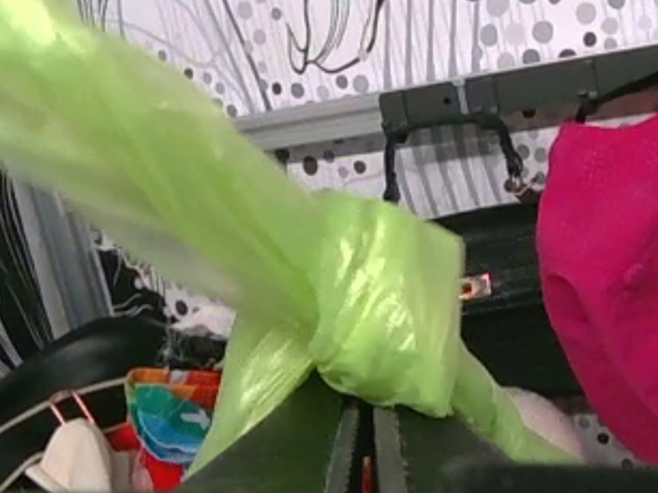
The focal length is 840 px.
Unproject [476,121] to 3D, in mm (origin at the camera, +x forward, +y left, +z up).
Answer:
(558, -100, 84)

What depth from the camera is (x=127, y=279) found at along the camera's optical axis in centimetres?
83.3

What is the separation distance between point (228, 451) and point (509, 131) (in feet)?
1.765

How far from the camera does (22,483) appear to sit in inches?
23.86

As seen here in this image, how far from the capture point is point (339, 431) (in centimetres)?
9.6

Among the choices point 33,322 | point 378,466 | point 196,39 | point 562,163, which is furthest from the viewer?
point 33,322

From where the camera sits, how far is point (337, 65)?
669mm

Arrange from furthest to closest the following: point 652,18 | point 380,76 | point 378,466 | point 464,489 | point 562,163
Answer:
point 380,76 → point 652,18 → point 562,163 → point 378,466 → point 464,489

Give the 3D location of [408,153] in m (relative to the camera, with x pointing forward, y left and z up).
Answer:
(0.657, -0.063, 0.074)

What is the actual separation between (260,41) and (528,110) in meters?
0.237

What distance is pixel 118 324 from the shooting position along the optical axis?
70.7 centimetres

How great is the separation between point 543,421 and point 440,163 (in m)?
0.213

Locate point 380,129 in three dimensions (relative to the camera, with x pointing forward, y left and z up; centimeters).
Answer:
(63.9, -4.0, 9.0)

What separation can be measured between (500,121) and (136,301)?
1.432 feet

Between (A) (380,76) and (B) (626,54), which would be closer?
(B) (626,54)

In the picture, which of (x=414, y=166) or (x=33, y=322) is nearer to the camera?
(x=414, y=166)

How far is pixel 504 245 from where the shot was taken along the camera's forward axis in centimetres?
58.0

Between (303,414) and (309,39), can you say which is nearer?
(303,414)

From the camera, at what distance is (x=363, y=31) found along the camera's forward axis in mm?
651

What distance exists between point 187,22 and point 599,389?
1.474ft

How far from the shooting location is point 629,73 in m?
0.526

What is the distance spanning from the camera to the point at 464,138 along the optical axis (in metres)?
0.634

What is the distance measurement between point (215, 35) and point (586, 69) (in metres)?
0.319
